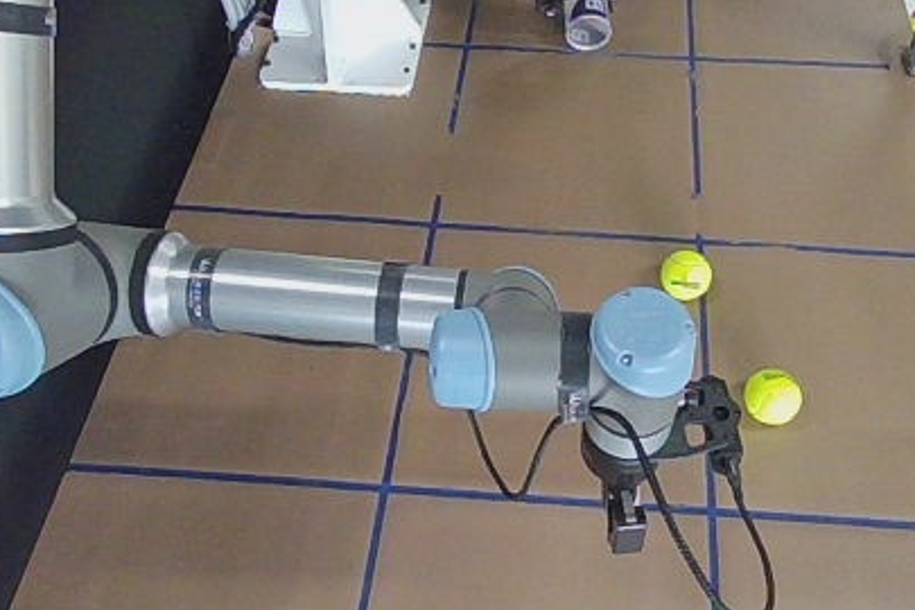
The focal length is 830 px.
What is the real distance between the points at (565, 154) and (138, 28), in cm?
68.9
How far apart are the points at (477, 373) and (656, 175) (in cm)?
77.5
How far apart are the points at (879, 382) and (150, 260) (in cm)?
89.2
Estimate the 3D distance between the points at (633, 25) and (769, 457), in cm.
82.5
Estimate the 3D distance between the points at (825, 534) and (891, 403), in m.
0.206
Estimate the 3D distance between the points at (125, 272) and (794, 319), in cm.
84.1
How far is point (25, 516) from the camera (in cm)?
111.9
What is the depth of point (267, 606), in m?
0.945
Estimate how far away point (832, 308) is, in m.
1.170
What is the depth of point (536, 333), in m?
0.607
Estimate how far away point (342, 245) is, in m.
1.231
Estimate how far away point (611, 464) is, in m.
0.704
